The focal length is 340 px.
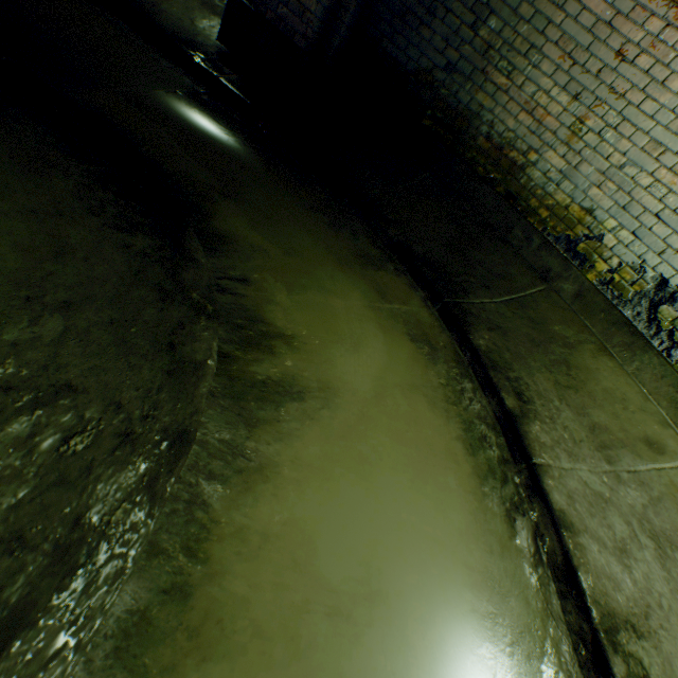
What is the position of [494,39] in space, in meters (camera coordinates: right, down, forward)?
(1.46, -2.81, 3.19)

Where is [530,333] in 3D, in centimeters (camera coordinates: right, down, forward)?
(159, -5, 282)

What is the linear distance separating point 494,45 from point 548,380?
317 centimetres

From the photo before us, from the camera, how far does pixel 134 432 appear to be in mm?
840

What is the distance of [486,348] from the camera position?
2.38 metres

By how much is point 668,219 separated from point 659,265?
0.37 metres

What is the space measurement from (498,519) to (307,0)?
165 inches

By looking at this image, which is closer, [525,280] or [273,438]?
[273,438]

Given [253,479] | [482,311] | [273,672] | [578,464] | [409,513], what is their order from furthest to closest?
[482,311] → [578,464] → [409,513] → [253,479] → [273,672]

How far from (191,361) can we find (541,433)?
199cm

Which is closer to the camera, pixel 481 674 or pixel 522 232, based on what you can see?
pixel 481 674

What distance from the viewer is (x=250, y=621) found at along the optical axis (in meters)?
0.85

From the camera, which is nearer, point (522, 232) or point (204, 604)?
point (204, 604)

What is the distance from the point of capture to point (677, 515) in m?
1.96

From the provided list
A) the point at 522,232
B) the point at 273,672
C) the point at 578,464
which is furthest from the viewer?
the point at 522,232

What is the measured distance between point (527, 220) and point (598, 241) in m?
0.64

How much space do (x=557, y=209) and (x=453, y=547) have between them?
10.9 ft

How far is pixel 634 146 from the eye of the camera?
9.41 ft

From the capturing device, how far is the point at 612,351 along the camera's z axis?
2859 millimetres

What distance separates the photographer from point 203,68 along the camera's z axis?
110 inches

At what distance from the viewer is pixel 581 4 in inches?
112

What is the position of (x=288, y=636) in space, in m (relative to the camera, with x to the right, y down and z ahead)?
(-0.13, 0.76, 0.87)

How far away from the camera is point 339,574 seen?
3.38ft
